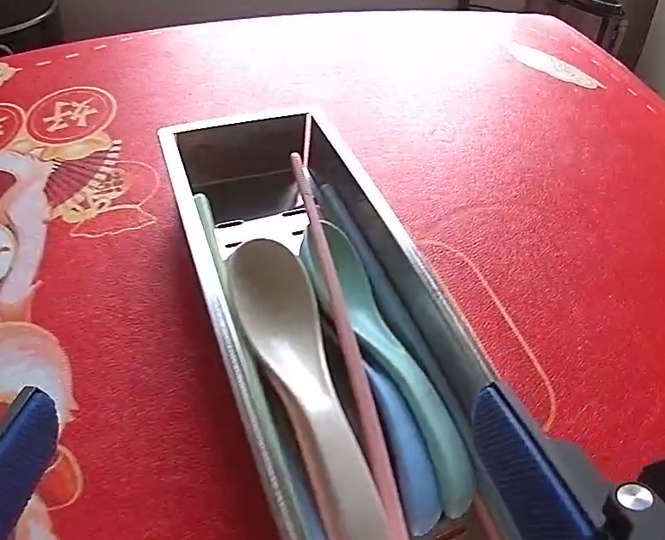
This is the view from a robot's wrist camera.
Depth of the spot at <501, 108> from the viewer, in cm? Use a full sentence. The z-distance from the camera to the spot at <501, 108> is 41.8 cm.
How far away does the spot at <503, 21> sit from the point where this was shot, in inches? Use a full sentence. Along the camera's viewing axis, the spot at <503, 21> is 22.4 in out.
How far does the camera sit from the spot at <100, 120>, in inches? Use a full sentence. From where the picture was taken, the spot at <100, 120> is about 13.6 in away.
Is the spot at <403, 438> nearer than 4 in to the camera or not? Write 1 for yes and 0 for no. 0
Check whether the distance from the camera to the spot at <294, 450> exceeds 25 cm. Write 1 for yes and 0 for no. 0
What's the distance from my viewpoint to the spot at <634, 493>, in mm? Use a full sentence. In this image, the depth of the spot at <634, 493> is roughly 75 mm.
